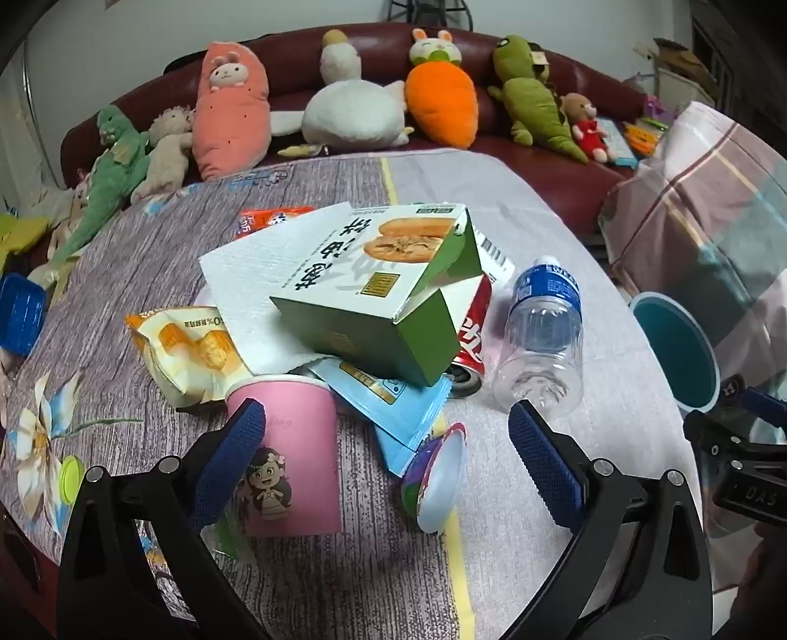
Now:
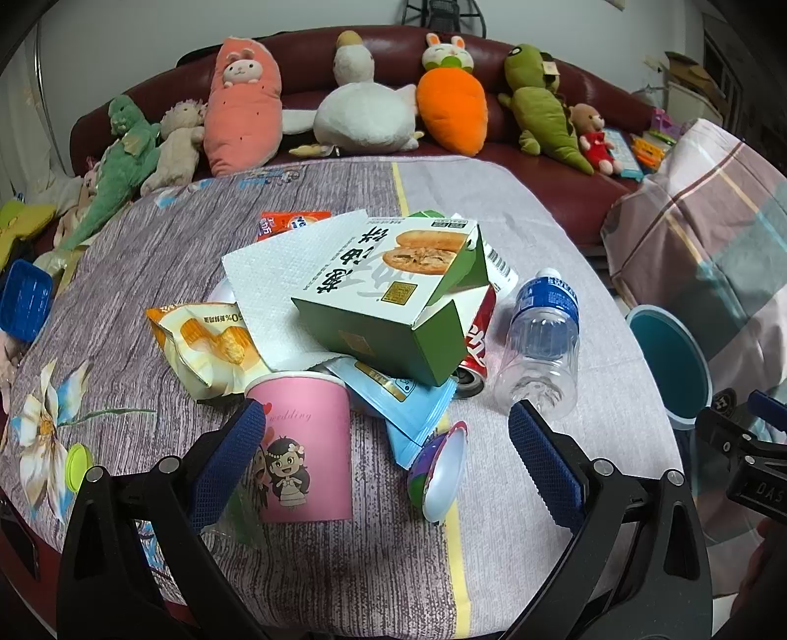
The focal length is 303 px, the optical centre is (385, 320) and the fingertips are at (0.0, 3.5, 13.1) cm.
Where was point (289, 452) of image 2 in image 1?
[268, 462]
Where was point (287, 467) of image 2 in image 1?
[267, 478]
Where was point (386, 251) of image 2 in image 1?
[368, 242]
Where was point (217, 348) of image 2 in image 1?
[195, 353]
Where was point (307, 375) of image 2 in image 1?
[287, 378]
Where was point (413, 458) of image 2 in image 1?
[407, 464]
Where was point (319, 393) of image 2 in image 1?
[301, 397]
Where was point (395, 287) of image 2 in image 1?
[376, 278]
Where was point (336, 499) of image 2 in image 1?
[322, 513]
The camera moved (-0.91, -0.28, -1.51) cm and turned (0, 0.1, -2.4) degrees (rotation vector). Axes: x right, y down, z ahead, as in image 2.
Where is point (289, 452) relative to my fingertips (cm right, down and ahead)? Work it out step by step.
Same point in image 1: (268, 462)
Lens distortion: too large to triangulate
Estimated depth ≈ 14.4 cm
Right of the camera ≈ -5.1 cm
Down from the camera ≈ 7.0 cm
From the fingertips = (right, down, depth) - fingertips = (-5.1, 7.0, 14.4) - (0.0, 3.5, 13.1) = (-5.1, 3.5, 1.3) cm
Would the fingertips close on that exact spot? no
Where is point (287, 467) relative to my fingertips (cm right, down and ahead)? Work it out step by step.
Same point in image 1: (267, 478)
Lens distortion: too large to triangulate
Estimated depth ≈ 13.9 cm
Right of the camera ≈ -5.1 cm
Down from the camera ≈ 7.7 cm
From the fingertips = (right, down, depth) - fingertips = (-5.1, 7.7, 13.9) - (0.0, 3.5, 13.1) = (-5.1, 4.2, 0.8) cm
Would the fingertips close on that exact spot? no
